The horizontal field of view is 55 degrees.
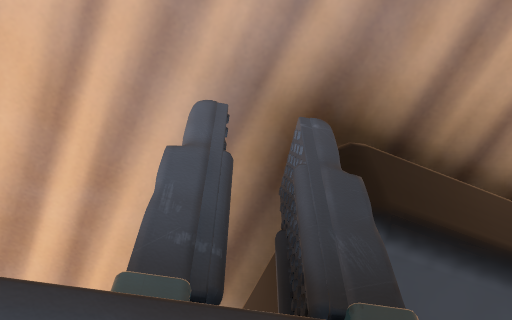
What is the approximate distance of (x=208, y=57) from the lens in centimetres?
21.6

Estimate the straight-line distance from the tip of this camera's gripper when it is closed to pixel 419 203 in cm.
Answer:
6.1

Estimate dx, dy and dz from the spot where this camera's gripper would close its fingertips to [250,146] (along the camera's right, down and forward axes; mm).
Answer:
(-2, -3, 86)

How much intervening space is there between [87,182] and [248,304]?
0.102 metres

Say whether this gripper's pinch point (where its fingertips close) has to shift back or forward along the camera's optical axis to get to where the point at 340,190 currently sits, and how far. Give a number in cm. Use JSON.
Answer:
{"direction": "back", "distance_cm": 3.9}

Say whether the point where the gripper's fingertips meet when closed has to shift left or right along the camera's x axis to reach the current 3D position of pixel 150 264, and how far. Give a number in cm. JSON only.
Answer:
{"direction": "left", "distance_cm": 1.8}

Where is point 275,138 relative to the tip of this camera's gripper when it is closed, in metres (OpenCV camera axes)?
(0.010, -0.007, 0.084)

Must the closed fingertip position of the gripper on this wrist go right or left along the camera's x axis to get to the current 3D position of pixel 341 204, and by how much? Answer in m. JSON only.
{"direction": "right", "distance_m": 0.019}

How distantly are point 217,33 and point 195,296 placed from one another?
0.151 metres

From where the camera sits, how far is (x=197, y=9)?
0.206 meters

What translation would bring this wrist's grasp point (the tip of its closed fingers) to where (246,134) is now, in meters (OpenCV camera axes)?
(-0.004, -0.009, 0.082)

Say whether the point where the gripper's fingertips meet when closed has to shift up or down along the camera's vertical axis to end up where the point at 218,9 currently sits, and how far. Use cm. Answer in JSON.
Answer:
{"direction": "up", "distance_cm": 6.0}

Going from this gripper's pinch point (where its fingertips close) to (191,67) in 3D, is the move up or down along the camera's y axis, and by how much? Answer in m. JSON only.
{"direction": "up", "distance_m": 0.038}

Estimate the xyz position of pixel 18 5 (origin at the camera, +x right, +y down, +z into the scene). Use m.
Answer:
(-0.099, -0.065, 0.205)

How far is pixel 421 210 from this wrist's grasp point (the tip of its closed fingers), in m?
0.060

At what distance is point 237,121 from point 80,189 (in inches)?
3.55

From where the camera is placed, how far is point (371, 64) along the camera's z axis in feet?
0.716

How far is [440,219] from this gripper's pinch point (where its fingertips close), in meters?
0.067

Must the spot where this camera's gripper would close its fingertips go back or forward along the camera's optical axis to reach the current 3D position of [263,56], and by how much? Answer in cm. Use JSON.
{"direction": "forward", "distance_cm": 6.3}

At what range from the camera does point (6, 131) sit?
235 millimetres
